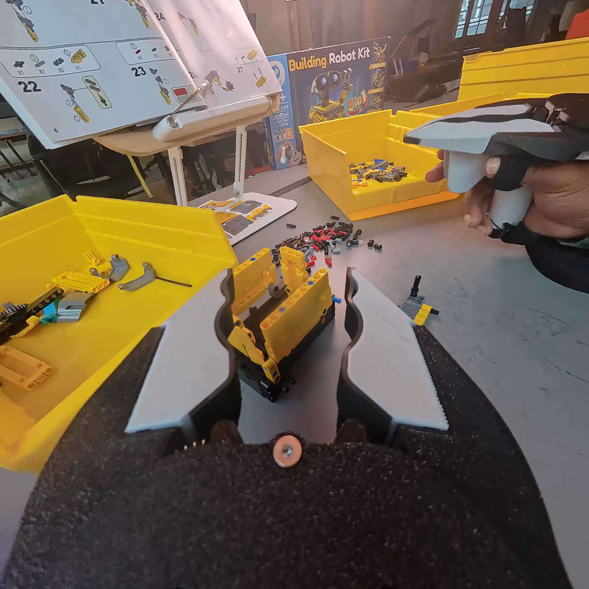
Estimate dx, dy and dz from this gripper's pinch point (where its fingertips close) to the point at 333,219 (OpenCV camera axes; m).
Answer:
(0.066, -0.111, 0.262)

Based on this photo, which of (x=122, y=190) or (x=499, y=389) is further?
(x=122, y=190)

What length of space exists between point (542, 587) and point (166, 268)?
1.191ft

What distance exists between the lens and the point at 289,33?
1.837ft

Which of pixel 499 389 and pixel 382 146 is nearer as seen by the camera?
pixel 499 389

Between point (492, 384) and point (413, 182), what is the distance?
0.931 ft

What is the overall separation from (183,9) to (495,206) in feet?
1.439

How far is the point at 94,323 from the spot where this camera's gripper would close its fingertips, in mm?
272

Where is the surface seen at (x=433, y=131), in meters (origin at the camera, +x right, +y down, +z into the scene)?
(0.120, -0.140, 0.213)

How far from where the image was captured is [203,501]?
0.045 metres

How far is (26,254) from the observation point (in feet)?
1.053

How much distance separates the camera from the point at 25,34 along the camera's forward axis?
200mm

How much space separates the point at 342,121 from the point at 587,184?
1.524ft

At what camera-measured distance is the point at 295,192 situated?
1.735ft

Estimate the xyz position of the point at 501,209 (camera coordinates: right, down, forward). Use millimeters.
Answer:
(204, -84, 244)

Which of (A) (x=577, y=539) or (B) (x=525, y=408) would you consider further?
(B) (x=525, y=408)

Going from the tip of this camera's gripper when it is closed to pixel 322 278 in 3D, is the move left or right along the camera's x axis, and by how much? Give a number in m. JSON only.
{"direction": "right", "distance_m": 0.021}

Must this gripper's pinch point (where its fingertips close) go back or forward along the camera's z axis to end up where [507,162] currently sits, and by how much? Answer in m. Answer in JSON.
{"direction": "forward", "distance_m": 0.050}

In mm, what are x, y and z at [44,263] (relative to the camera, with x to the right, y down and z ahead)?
(-340, -42, 337)

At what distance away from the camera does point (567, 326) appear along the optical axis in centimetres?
21.1

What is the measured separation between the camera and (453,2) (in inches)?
83.77

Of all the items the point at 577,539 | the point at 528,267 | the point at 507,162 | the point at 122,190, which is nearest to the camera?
the point at 577,539

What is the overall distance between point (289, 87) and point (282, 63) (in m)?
0.041

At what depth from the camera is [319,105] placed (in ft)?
1.987

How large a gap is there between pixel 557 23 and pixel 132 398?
18.761 feet

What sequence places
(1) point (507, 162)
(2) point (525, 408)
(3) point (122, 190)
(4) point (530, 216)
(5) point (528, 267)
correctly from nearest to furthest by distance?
(2) point (525, 408) < (1) point (507, 162) < (4) point (530, 216) < (5) point (528, 267) < (3) point (122, 190)

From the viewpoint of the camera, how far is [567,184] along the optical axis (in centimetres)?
19.7
